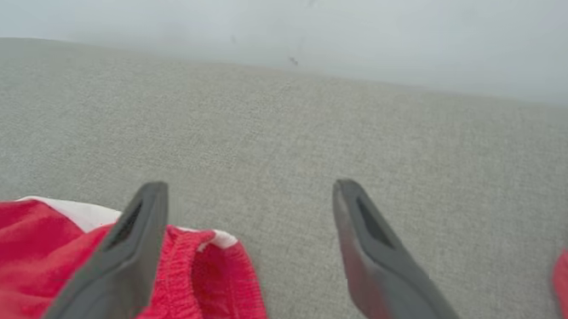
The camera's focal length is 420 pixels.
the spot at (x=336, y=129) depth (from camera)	32.1 centimeters
